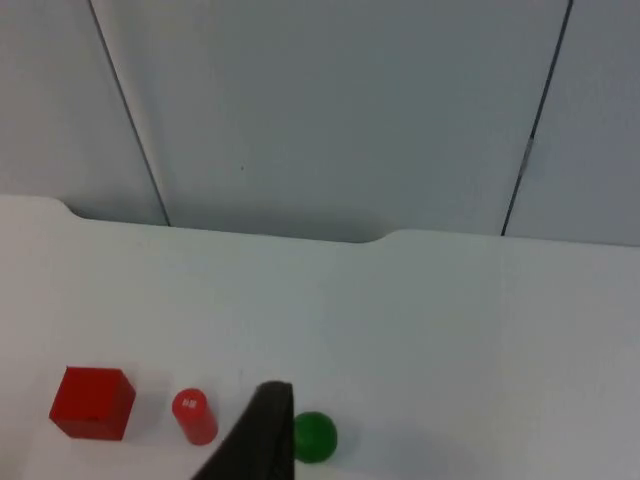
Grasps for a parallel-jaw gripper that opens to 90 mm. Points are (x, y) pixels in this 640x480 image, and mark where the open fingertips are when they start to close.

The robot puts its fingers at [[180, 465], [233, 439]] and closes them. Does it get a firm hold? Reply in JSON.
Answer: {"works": false, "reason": "misses"}

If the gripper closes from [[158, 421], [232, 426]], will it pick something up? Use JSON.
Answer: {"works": true}

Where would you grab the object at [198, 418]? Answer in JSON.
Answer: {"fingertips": [[168, 433], [222, 406]]}

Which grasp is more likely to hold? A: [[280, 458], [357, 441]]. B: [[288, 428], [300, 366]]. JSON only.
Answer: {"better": "A", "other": "slips"}

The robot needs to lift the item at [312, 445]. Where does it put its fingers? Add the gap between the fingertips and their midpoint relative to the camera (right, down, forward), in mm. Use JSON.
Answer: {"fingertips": [[289, 444], [349, 443]], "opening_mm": 53, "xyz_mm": [0, 165, 537]}

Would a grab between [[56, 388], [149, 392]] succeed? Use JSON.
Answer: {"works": true}

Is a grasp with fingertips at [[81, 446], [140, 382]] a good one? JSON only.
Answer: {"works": true}

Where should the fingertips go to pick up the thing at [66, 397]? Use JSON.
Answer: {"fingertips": [[52, 401], [141, 416]]}

